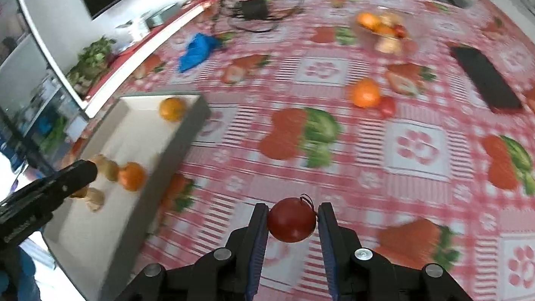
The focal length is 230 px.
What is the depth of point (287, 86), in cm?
30.9
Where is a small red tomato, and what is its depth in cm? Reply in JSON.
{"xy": [386, 106], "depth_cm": 23.8}
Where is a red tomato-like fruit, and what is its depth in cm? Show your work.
Pixel: (291, 219)
Endpoints: (287, 197), (295, 241)
Apparent size = sqrt((295 - 287)^2 + (241 - 197)^2) = 45 px
Real size ≈ 2.2 cm
Depth = focal length * real size / apparent size = 230 * 2.2 / 45 = 11.2 cm
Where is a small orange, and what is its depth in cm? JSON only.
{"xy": [365, 94], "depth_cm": 24.2}
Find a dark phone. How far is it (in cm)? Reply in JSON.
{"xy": [485, 85], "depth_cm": 24.6}
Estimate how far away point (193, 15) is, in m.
1.82
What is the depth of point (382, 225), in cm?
17.8
